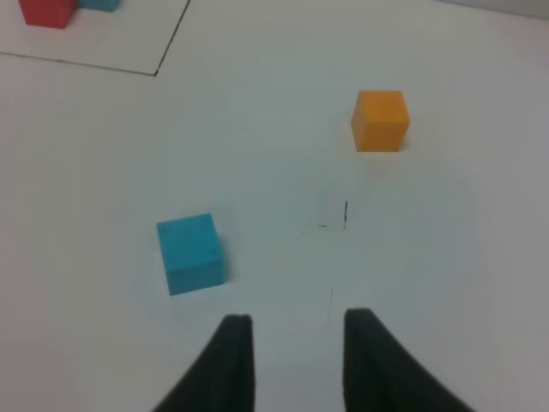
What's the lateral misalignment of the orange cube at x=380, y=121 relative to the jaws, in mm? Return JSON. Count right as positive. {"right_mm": 90}
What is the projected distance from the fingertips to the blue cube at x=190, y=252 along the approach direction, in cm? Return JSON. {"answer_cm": 22.3}
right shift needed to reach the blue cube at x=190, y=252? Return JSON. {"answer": false}
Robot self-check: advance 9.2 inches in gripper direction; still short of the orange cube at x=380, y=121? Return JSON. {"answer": true}
